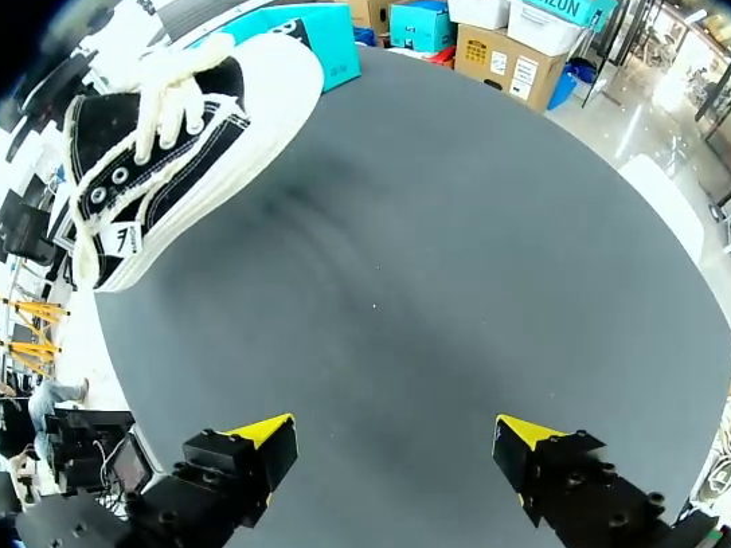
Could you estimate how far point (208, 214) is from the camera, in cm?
32.0 cm
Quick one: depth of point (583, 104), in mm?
1380 mm
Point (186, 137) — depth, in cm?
12.7 cm
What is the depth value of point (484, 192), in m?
0.274 m
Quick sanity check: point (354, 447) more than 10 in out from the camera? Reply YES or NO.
NO
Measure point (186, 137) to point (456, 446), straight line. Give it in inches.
11.4 in
